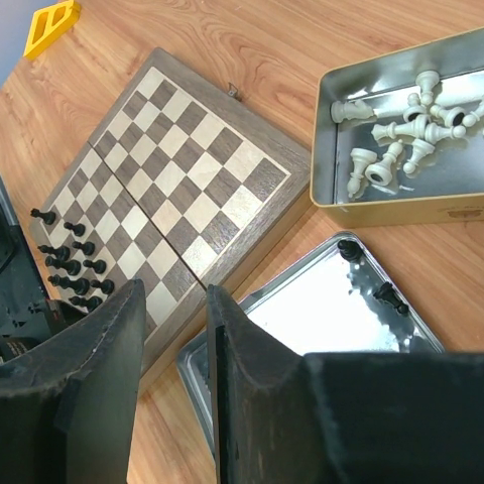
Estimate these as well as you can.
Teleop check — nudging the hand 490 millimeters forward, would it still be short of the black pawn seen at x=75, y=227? no
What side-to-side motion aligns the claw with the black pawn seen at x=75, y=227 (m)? left 0.129 meters
